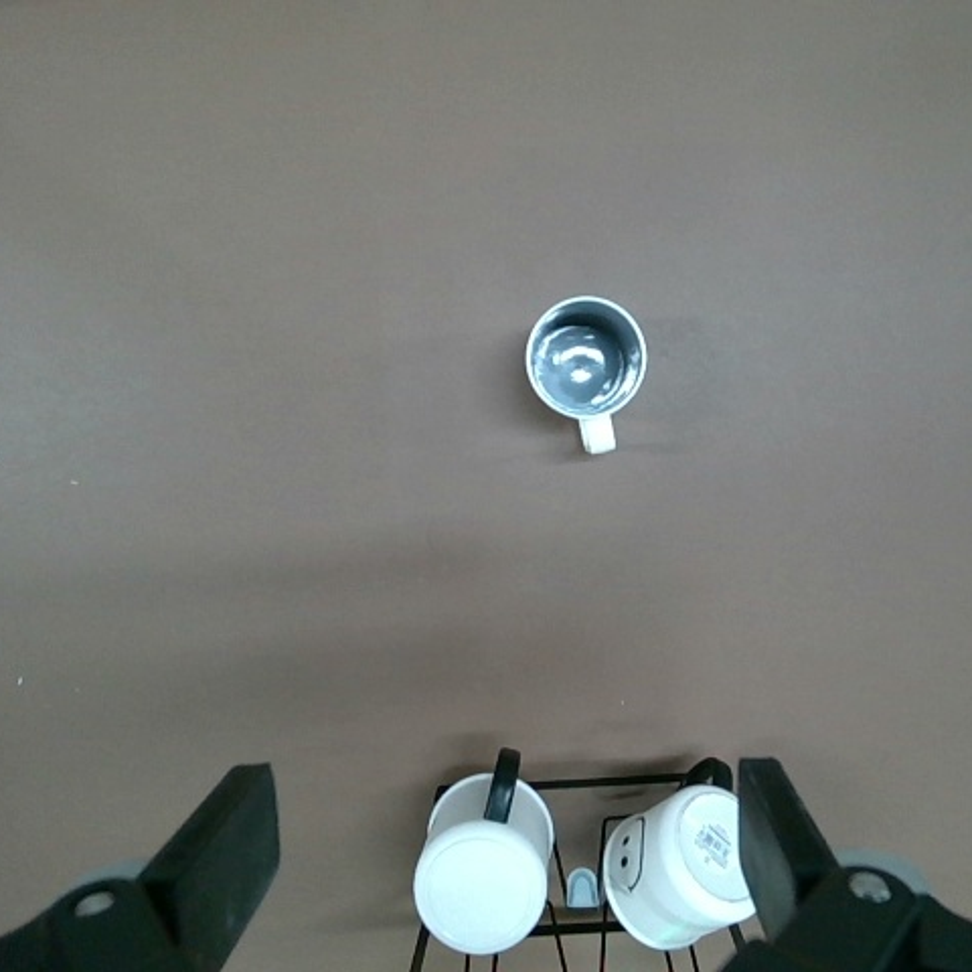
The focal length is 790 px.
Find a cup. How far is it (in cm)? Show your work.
Position in the image: (480, 871)
Edge pixels: (426, 844), (547, 859)
Size in the image = √((547 - 426)² + (859 - 844)²) = 122 px
True size ≈ 8.1 cm
Distance = focal length × true size / size in the image = 790 × 8.1 / 122 = 52.5 cm
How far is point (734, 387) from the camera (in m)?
0.625
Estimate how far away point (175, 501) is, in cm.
62.5
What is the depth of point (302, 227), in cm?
60.9
